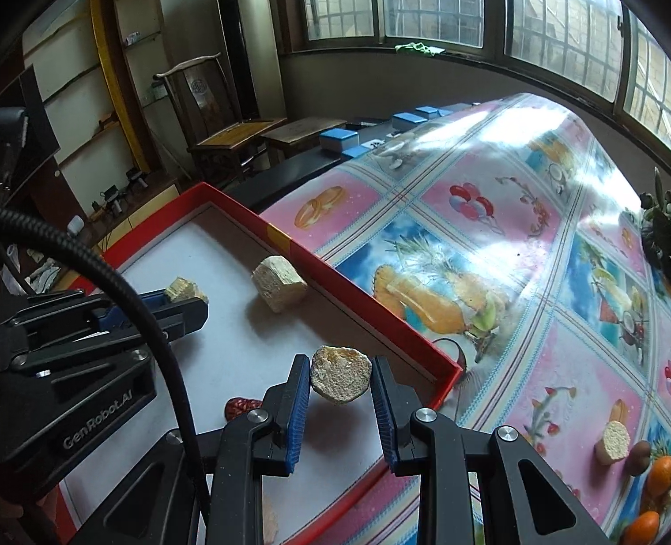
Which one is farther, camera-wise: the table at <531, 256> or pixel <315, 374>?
The table at <531, 256>

